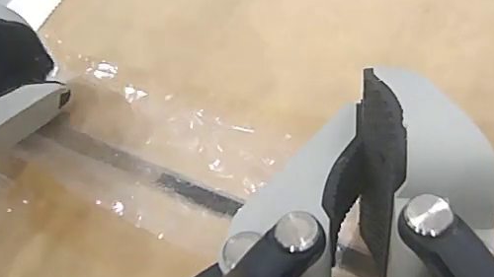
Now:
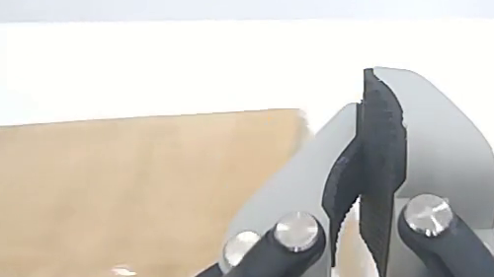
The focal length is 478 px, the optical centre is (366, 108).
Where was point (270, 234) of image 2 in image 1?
on the gripper
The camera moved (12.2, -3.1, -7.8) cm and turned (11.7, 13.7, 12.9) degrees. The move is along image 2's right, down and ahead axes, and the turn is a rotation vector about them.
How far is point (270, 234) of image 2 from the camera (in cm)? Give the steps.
Match in image 1: it moves with the camera, so can't triangulate
Depth by eye: about 8.7 cm
